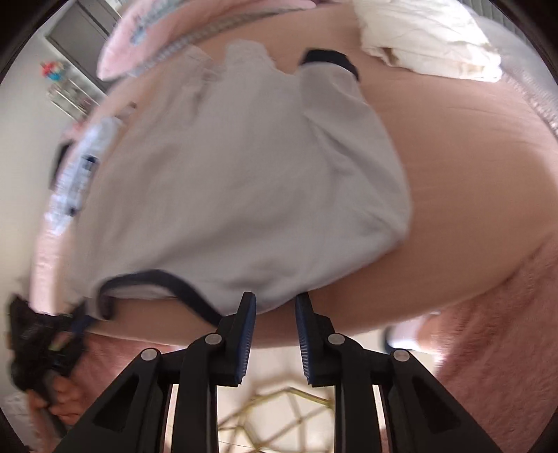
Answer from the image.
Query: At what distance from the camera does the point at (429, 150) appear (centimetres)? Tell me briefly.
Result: Along the camera's viewing axis, the point at (429, 150) is 13.2 cm out.
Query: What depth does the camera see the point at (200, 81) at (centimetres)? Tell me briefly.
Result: Relative to the camera, the point at (200, 81) sits at a depth of 28.2 cm.
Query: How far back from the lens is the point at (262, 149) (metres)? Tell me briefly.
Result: Relative to the camera, the point at (262, 149) sits at a depth of 0.162 m.
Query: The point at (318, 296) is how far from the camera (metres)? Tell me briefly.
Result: The point at (318, 296) has a depth from the camera of 0.128 m.
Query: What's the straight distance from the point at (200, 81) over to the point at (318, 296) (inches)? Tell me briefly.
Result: The 3D distance between the point at (200, 81) and the point at (318, 296) comes to 15.3 in.
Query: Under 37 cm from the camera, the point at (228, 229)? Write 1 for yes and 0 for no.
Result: 1
